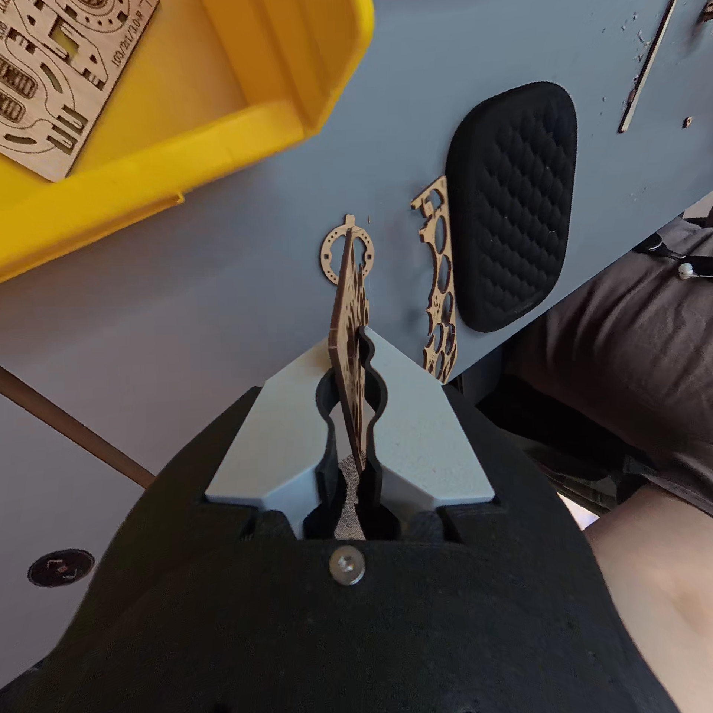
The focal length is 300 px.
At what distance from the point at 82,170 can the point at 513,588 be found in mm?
208

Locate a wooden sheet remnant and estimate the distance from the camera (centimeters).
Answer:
[439, 281], 25.4 centimeters

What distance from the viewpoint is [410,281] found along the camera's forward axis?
0.24 m

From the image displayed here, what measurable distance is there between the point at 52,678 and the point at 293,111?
16.5 centimetres

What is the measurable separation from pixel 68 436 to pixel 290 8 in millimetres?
236

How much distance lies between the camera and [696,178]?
1.252ft

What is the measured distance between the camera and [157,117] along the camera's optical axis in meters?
0.14

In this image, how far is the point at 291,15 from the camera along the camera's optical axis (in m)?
0.10

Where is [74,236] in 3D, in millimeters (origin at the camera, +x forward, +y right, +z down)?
(108, -101, -43)

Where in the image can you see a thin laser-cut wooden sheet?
(349, 347)

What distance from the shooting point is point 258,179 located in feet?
0.55

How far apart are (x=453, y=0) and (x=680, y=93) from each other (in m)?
0.30

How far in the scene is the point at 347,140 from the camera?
181mm

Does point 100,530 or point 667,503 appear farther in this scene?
point 667,503

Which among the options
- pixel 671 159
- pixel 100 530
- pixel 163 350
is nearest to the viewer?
pixel 163 350

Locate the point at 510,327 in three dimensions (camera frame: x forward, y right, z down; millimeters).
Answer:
(328, 169, -32)

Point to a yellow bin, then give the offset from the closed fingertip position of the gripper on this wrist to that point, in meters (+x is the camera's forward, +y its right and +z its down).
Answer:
(193, 135), offset (-0.042, -0.060, -0.067)

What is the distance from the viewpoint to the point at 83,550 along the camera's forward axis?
215 mm

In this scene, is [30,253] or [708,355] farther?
[708,355]

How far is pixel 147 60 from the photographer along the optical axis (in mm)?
129
